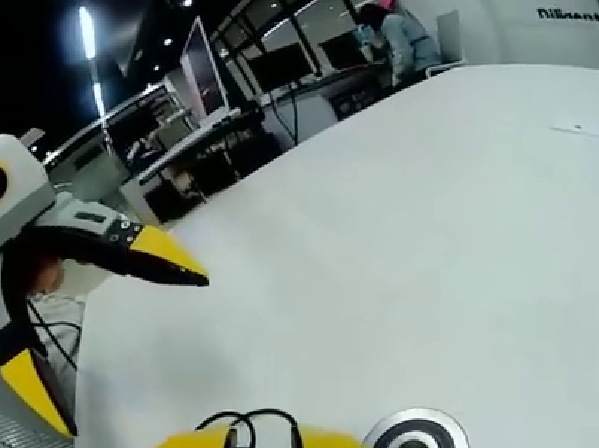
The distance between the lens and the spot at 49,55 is two hundred twenty-five centimetres.
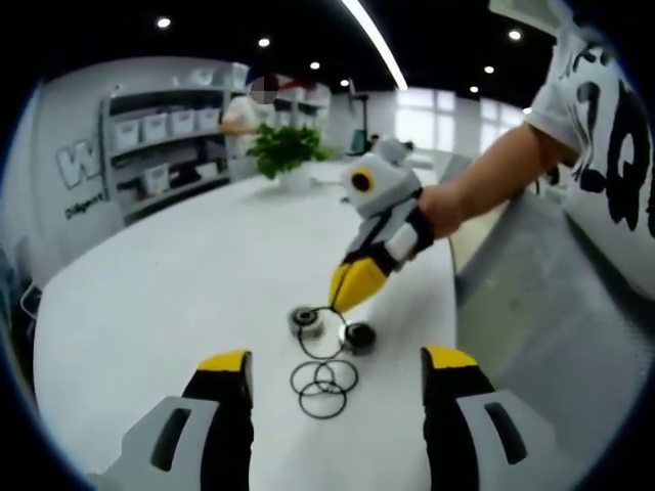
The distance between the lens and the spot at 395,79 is three hundred fifty-six centimetres.
